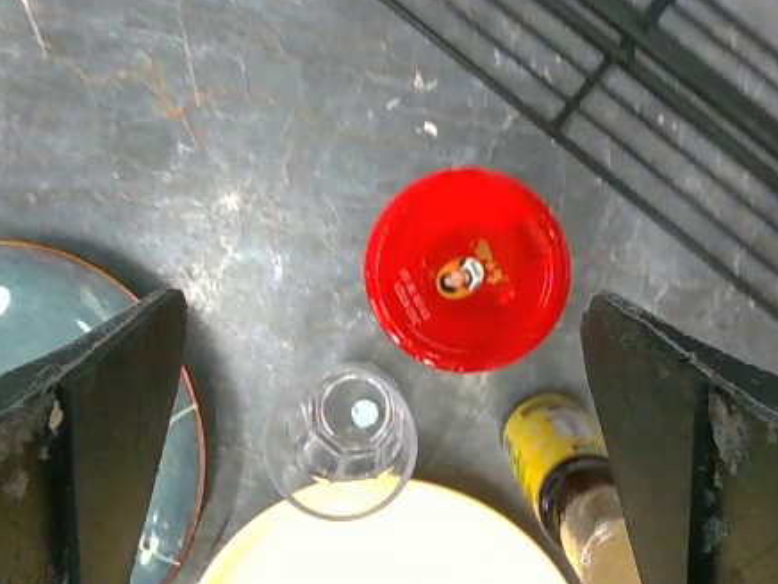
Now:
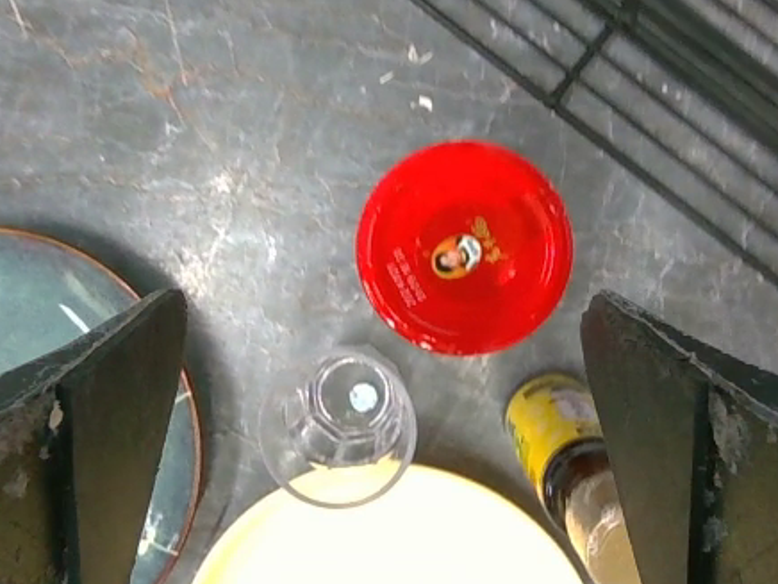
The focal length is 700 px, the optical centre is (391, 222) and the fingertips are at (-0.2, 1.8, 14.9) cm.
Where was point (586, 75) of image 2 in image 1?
[585, 105]
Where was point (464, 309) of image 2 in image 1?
[466, 328]
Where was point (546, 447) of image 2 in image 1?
[543, 464]
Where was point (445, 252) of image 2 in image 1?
[449, 273]
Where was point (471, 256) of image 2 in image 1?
[474, 277]
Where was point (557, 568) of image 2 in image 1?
[549, 583]
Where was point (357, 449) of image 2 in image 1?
[358, 463]
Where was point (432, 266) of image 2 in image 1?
[437, 287]
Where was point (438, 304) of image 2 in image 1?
[441, 322]
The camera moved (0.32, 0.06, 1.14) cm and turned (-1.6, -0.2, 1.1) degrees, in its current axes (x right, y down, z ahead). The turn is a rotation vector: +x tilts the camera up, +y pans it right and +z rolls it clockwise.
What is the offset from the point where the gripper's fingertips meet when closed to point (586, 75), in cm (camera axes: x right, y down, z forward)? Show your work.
Match in image 1: (585, 105)
Lens distortion: small
With the camera's turn undone = (585, 105) rotated by (1.6, 0.2, -1.1) degrees = (586, 81)
Shift in y = 81 - 75 = 6 px, too small to triangulate
Depth ≈ 34.2 cm
Right of the camera = (x - centre x) · depth / focal length = (586 - 391) · 34.2 / 700 = 9.5 cm
Down from the camera = (y - centre y) · depth / focal length = (75 - 222) · 34.2 / 700 = -7.2 cm
Offset = (right, down, depth) - fingertips = (9.5, -7.2, 34.2) - (-0.2, 1.8, 14.9) = (9.7, -9.0, 19.3) cm
Would the fingertips close on that exact spot? no
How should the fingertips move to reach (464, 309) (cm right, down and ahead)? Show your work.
Match in image 1: (466, 328)
Lens distortion: small
With the camera's turn undone = (466, 328) rotated by (1.6, 0.2, -1.1) degrees = (470, 307)
Shift in x = 470 - 464 = 6 px, too small to triangulate
Depth ≈ 21.0 cm
Right of the camera = (x - centre x) · depth / focal length = (464 - 391) · 21.0 / 700 = 2.2 cm
Down from the camera = (y - centre y) · depth / focal length = (309 - 222) · 21.0 / 700 = 2.6 cm
Offset = (right, down, depth) - fingertips = (2.2, 2.6, 21.0) - (-0.2, 1.8, 14.9) = (2.4, 0.8, 6.1) cm
Would the fingertips close on that exact spot? no
